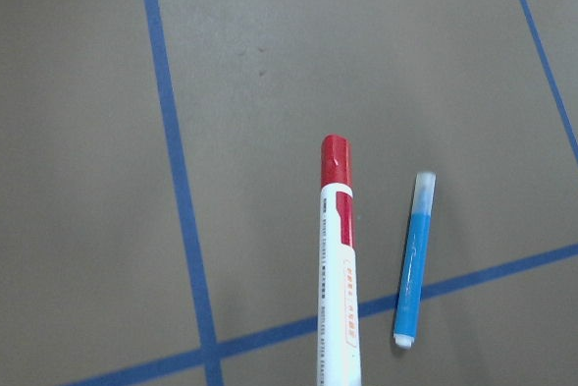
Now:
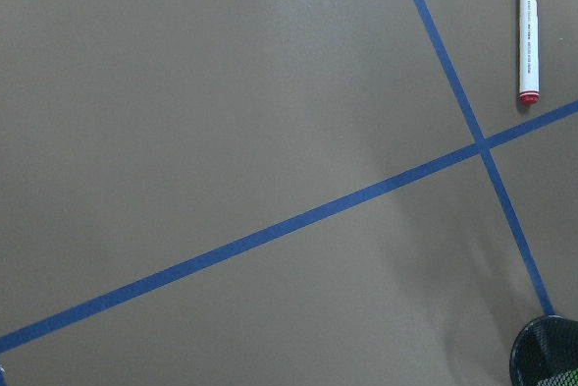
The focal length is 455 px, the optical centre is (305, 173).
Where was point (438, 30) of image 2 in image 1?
[186, 185]
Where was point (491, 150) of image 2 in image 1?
[224, 359]
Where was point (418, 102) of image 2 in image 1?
[125, 278]
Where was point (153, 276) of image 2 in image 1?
out of view
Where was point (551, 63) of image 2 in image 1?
hidden
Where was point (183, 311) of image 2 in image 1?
out of view
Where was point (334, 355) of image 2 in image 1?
out of view
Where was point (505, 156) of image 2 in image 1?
[243, 372]
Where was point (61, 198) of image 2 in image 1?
out of view
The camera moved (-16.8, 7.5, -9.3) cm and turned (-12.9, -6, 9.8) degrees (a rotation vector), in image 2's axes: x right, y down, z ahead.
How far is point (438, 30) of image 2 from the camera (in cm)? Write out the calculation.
Match in image 1: (186, 185)
Lens distortion: small
Without the rotation = (186, 185) rotated by (12.9, 6, -9.8) degrees = (229, 99)
Shift in x = 229 - 438 = -209 px
Pixels from centre = 229 - 305 = -76 px
Depth = (focal length * move right - pixels from centre * move ahead) / shift = (455 * (-16.8) - (-76) * (-9.3)) / (-209) = (-7644 - 706.8) / (-209) = -8350.8 / (-209) = 40.0 cm
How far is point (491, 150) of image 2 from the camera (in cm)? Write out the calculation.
Match in image 1: (224, 359)
Lens distortion: small
Without the rotation = (224, 359) rotated by (12.9, 6, -9.8) degrees = (298, 253)
Shift in x = 298 - 491 = -193 px
Pixels from centre = 298 - 305 = -7 px
Depth = (focal length * move right - pixels from centre * move ahead) / shift = (455 * (-16.8) - (-7) * (-9.3)) / (-193) = (-7644 - 65.1) / (-193) = -7709.1 / (-193) = 39.9 cm
